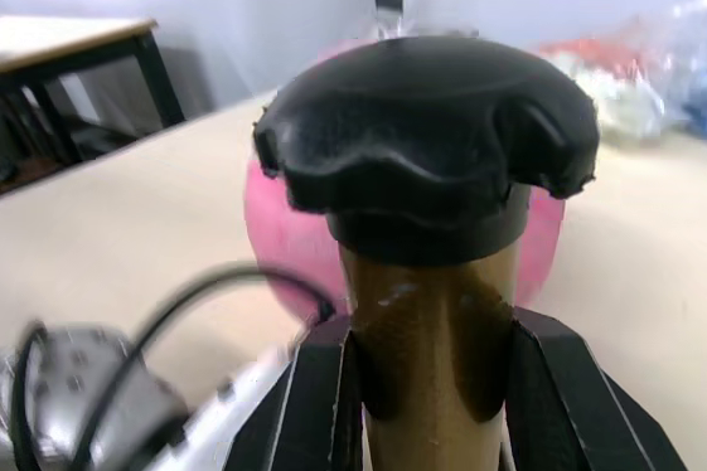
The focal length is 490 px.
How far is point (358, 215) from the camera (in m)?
0.07
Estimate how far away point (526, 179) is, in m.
0.06
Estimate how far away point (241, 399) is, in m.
0.17
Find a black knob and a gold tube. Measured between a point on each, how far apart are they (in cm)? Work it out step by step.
Black knob: pixel (430, 131), depth: about 5.9 cm
Gold tube: pixel (432, 326), depth: about 7.4 cm
Offset across the image: about 2.5 cm
Depth offset = 7.4 - 5.9 = 1.5 cm
Straight-line distance = sqrt(offset across the image^2 + depth offset^2) = sqrt(2.5^2 + 1.5^2) = 2.9 cm
